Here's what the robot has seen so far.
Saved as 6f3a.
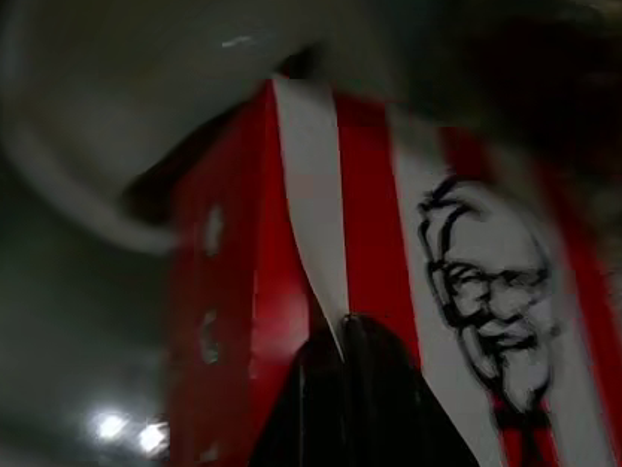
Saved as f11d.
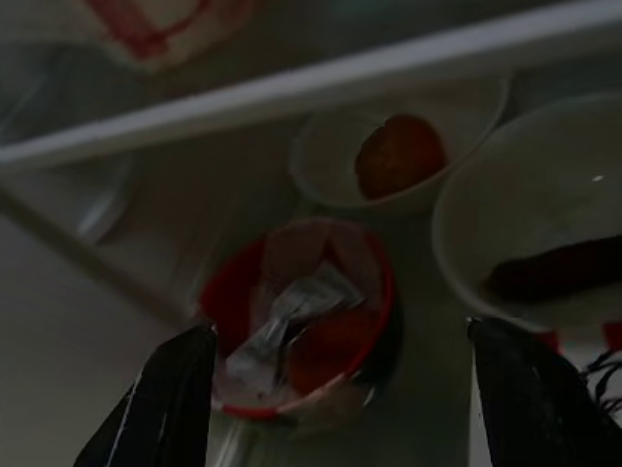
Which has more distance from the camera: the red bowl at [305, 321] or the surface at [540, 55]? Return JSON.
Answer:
{"value": "red bowl at [305, 321]"}
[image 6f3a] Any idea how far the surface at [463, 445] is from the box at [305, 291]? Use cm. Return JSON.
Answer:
{"value_cm": 4.7}
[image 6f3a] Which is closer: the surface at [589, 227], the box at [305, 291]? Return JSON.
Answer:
{"value": "box at [305, 291]"}
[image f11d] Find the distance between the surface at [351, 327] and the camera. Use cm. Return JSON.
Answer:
{"value_cm": 35.2}
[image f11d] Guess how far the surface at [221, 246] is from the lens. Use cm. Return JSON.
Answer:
{"value_cm": 39.4}
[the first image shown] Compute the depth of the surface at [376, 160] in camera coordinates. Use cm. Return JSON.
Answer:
{"value_cm": 14.3}
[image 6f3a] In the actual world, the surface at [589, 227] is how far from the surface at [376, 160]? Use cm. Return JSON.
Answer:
{"value_cm": 7.3}
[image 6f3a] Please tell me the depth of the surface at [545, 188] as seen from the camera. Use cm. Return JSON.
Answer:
{"value_cm": 17.5}
